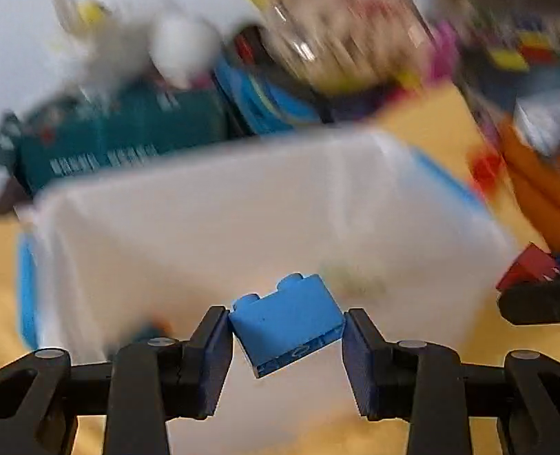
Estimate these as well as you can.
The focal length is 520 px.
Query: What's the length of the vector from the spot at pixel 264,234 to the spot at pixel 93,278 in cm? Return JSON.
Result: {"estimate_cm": 13.6}
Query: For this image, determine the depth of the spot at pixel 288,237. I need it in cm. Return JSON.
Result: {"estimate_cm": 41.6}
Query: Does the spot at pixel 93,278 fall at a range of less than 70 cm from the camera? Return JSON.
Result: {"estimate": true}
